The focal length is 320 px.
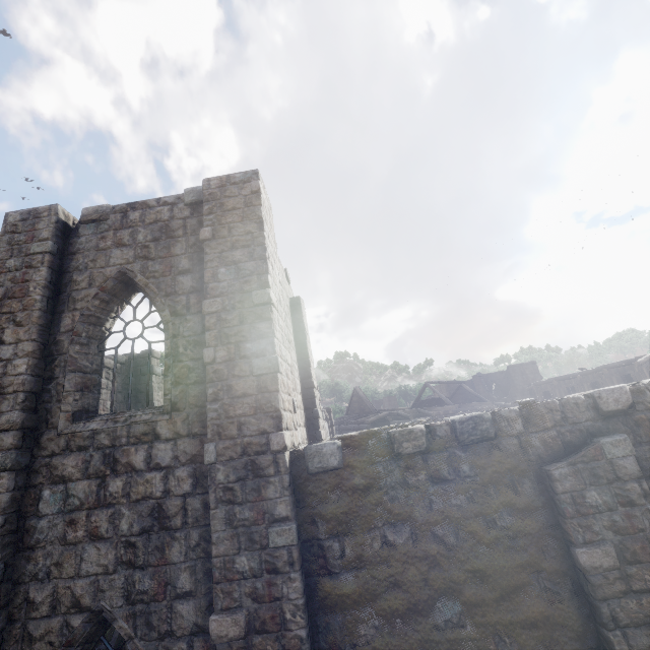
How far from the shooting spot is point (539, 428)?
5457mm

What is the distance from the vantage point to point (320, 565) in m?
5.07

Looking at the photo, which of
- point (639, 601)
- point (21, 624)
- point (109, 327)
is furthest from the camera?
point (109, 327)

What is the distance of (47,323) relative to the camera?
667 cm

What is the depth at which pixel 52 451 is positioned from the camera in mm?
5875

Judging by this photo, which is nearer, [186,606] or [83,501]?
[186,606]

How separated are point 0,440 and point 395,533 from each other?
6.92 meters

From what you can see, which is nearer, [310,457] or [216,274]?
[310,457]

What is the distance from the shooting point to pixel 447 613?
4.77m

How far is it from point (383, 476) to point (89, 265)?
7.47 meters

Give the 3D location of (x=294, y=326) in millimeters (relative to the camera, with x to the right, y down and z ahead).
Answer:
(-1085, 53, 11383)

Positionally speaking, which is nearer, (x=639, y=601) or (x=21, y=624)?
(x=639, y=601)

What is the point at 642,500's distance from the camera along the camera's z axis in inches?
187

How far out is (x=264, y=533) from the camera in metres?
4.96

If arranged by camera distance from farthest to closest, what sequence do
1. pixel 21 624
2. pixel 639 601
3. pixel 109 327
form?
pixel 109 327 > pixel 21 624 > pixel 639 601

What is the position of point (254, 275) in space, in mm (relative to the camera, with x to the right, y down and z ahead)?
(-1396, -974, 6430)

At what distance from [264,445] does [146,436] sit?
89.2 inches

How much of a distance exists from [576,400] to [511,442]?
4.47 ft

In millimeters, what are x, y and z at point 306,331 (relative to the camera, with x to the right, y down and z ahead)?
(-660, 232, 11422)

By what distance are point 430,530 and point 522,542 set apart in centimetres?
137

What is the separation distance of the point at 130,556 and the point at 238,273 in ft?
16.8

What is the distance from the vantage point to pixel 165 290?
269 inches

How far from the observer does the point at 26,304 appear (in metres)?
6.59
